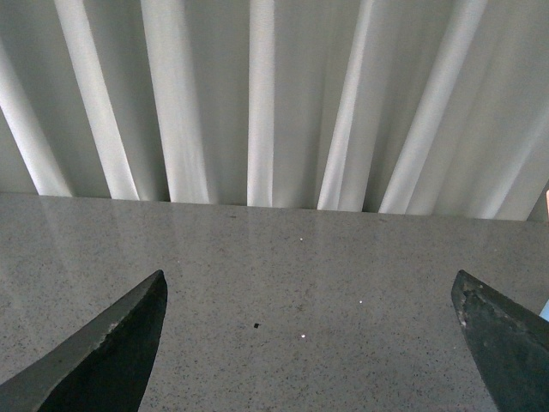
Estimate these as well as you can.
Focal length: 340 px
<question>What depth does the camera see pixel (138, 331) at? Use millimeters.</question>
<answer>Roughly 80 millimeters from the viewpoint.</answer>
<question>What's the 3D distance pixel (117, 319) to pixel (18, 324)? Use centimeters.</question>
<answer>Around 44.6 centimeters, point to point.</answer>
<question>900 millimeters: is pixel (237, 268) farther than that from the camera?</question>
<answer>no</answer>
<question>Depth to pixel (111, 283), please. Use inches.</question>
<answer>It's 18.5 inches away.</answer>
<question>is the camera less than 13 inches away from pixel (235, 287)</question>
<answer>no</answer>
